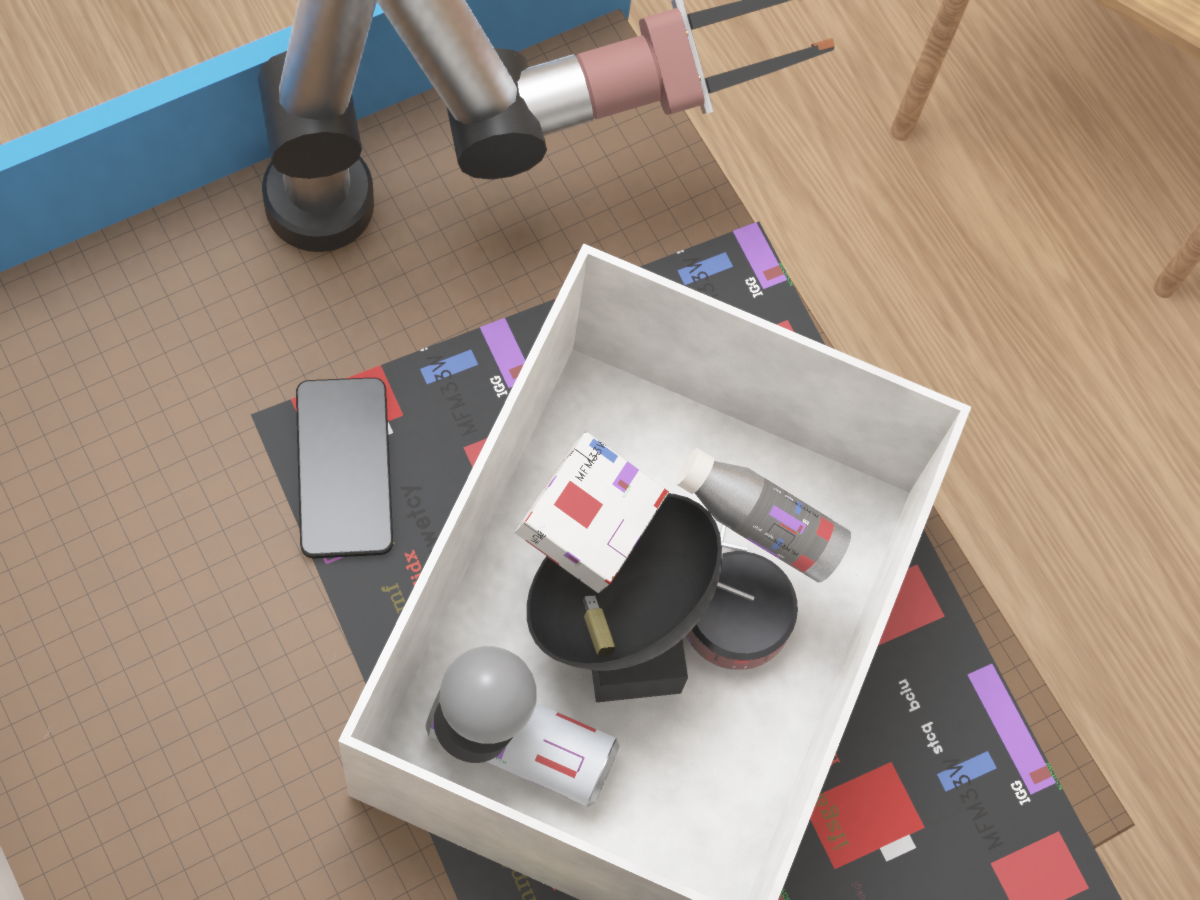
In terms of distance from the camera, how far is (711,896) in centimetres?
146.4

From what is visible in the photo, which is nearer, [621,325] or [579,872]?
[579,872]

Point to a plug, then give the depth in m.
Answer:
[598,627], 1.443 m

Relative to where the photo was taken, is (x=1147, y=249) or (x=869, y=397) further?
(x=1147, y=249)

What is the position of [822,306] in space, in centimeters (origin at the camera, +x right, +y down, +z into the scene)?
(27.0, -17.4, 246.7)

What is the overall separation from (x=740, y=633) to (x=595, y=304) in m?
0.269

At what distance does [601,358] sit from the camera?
5.276ft

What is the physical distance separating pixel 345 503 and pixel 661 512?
24.7 centimetres

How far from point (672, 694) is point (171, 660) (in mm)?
372

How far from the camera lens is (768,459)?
159.3cm

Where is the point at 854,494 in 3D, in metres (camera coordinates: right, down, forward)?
(0.199, 0.035, 1.587)

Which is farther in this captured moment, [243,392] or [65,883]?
[243,392]

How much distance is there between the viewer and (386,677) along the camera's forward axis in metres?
1.366

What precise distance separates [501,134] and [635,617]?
0.363 metres

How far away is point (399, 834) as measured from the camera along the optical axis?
1.468 m

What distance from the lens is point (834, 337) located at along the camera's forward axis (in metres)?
2.453

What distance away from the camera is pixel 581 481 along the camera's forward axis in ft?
4.715

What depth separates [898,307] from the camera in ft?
8.119

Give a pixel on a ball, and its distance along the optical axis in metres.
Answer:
(488, 694), 1.362 metres
